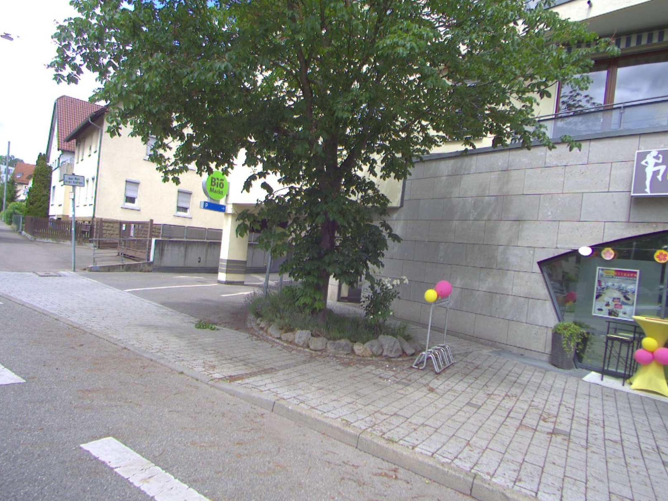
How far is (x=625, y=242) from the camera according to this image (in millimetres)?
7664

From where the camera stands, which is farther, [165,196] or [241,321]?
[165,196]

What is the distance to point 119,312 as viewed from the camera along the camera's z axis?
314 inches

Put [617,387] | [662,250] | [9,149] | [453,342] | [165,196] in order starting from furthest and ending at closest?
[9,149] → [165,196] → [453,342] → [662,250] → [617,387]

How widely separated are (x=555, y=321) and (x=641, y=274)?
63.1 inches

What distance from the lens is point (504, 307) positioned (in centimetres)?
895

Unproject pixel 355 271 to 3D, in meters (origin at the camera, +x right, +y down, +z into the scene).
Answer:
(0.36, 0.34, 6.92)

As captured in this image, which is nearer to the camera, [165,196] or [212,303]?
[212,303]

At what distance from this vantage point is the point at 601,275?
26.0ft

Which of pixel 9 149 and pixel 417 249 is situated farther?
pixel 9 149

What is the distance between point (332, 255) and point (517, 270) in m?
4.22

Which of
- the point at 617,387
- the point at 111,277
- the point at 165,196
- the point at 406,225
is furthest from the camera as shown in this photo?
the point at 165,196

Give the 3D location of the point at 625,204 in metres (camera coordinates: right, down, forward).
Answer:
(5.16, -0.78, 7.63)

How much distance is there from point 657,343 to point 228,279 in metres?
12.5

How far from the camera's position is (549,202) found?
27.8 feet

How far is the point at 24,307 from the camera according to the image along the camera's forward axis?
23.7ft

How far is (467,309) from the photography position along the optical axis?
9.54 metres

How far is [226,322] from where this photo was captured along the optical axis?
8495mm

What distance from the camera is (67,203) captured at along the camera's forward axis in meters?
31.1

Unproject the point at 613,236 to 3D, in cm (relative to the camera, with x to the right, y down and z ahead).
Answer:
(502, -23, 770)

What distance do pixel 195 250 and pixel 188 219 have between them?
1004cm

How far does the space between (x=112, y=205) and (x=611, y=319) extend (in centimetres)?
2504

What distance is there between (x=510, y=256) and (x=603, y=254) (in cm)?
165
